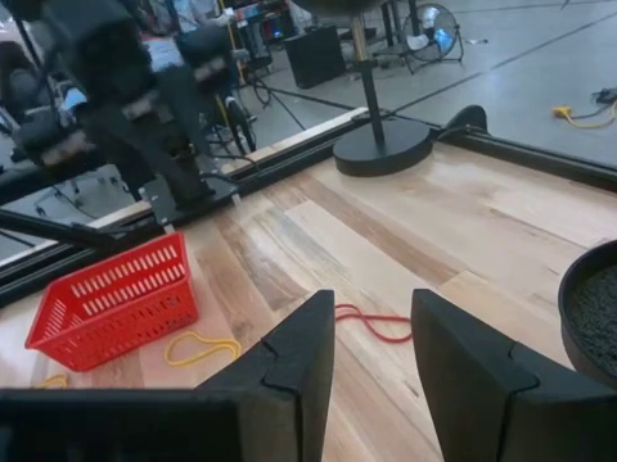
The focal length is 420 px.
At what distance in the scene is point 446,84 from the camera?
367.5 centimetres

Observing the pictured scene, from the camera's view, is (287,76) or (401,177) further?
(287,76)

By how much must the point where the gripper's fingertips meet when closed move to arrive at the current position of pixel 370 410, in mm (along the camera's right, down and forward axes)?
(27, 109, 186)

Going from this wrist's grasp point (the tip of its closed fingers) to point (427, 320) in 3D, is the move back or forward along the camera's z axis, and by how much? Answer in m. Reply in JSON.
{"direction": "back", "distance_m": 0.017}

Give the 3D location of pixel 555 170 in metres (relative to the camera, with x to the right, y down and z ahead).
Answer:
(0.291, -0.072, 0.471)

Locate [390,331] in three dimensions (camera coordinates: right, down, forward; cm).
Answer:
(7.0, 8.6, 35.0)

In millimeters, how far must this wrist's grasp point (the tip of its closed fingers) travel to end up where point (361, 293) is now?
298

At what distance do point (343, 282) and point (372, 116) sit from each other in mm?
312

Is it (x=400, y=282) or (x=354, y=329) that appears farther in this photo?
(x=400, y=282)

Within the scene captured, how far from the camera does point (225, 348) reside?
39.0 centimetres

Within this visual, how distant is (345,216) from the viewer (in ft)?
1.751

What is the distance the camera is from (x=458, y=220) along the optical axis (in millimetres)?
456

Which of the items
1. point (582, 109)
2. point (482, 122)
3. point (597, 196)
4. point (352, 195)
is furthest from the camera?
point (582, 109)

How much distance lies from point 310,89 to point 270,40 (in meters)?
1.323

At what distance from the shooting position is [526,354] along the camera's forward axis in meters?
0.068

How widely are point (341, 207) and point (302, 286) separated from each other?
159 millimetres

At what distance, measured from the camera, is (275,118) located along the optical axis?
4.084 meters

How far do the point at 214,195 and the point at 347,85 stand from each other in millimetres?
4272

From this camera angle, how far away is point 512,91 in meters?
3.147

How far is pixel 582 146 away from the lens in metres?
2.228

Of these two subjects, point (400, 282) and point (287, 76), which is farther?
point (287, 76)

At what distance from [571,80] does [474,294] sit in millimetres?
3432

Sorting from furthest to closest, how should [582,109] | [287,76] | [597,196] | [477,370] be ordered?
[287,76] > [582,109] > [597,196] > [477,370]

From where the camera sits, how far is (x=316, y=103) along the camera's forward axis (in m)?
4.256

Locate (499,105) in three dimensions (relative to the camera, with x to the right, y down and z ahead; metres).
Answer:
(1.409, -0.924, 2.989)

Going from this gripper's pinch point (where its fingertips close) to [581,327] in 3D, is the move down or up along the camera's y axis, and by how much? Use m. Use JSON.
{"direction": "down", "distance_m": 0.029}

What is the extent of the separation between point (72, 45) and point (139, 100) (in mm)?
60
